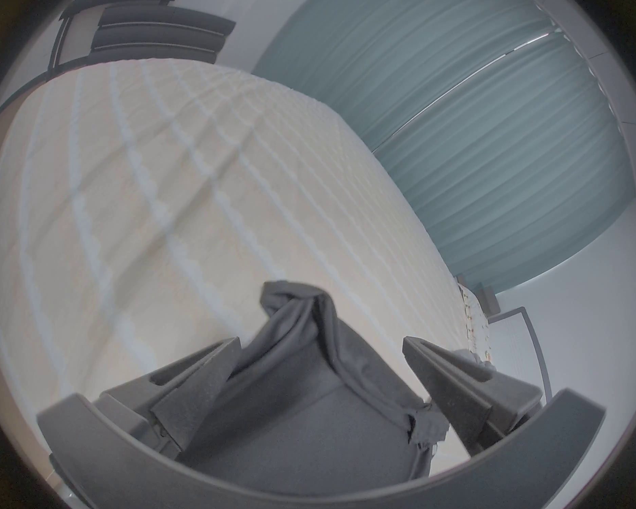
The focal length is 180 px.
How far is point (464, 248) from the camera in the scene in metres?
1.23

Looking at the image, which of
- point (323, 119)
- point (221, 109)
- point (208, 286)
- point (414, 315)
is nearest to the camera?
point (208, 286)

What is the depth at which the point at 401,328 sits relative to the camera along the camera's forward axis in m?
0.33

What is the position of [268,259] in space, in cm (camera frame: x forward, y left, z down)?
(20.3, 5.8, 0.6)

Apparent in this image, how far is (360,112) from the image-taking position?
1.16 m

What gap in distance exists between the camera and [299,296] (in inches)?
6.79

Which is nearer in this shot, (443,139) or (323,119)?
(323,119)

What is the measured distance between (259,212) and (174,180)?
4.38 inches

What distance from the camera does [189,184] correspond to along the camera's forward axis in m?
0.17

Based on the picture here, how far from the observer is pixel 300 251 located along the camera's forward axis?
0.794 ft

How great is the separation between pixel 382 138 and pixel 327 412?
1.57 meters

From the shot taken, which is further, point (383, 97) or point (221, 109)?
point (383, 97)

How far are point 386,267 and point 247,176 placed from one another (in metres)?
0.34

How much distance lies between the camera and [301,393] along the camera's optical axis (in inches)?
5.90

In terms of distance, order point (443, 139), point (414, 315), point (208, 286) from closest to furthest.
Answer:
1. point (208, 286)
2. point (414, 315)
3. point (443, 139)

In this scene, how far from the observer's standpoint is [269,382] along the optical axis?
138 mm

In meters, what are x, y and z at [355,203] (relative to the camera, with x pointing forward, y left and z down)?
(0.438, -0.097, -0.131)

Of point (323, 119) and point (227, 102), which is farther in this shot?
point (323, 119)

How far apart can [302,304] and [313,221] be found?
15.4 centimetres

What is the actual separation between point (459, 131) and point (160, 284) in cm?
165.1

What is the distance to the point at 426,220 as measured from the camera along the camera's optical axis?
1309 millimetres

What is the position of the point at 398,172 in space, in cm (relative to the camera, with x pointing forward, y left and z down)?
(125.7, -64.3, -65.8)

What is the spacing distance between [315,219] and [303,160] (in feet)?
0.53
